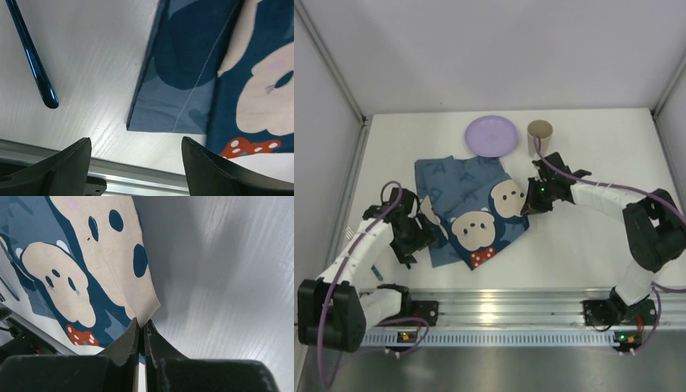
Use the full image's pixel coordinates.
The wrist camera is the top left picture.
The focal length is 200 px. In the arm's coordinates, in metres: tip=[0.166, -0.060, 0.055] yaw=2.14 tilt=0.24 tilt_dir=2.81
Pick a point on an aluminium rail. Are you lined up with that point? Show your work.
Aluminium rail: pixel (137, 191)
Spot straight below the gripper: (127, 106)
Offset right in the picture ≈ 0.008 m
Offset up in the picture ≈ -0.173 m
Picture right, in the arm's axes = (cos(yaw), sin(yaw)) = (cos(2.14), sin(2.14)) = (-0.539, 0.842)
Picture up, in the arm's axes = (-sin(yaw), cos(yaw)) = (-0.842, -0.539)
Move = offset right × picture right + offset up × picture up = 0.008 × (-0.539, 0.842) + (-0.173) × (-0.842, -0.539) = (0.141, 0.100) m
Target = tip + move = (0.166, -0.060) + (0.141, 0.100) = (0.307, 0.040) m
Length of the move = √(0.141² + 0.100²) = 0.173 m
Lined up (within 0.02 m)? 0.173 ≥ 0.02, so no
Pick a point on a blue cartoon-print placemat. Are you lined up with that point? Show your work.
Blue cartoon-print placemat: pixel (192, 69)
Spot straight below the gripper: (127, 106)
Offset right in the picture ≈ 0.054 m
Offset up in the picture ≈ 0.034 m
Picture right, in the arm's axes = (cos(yaw), sin(yaw)) = (cos(2.14), sin(2.14)) = (-0.539, 0.842)
Picture up, in the arm's axes = (-sin(yaw), cos(yaw)) = (-0.842, -0.539)
Move = offset right × picture right + offset up × picture up = 0.054 × (-0.539, 0.842) + 0.034 × (-0.842, -0.539) = (-0.058, 0.027) m
Target = tip + move = (0.166, -0.060) + (-0.058, 0.027) = (0.108, -0.033) m
Length of the move = √((-0.058)² + 0.027²) = 0.064 m
Lined up (within 0.02 m)? 0.064 ≥ 0.02, so no
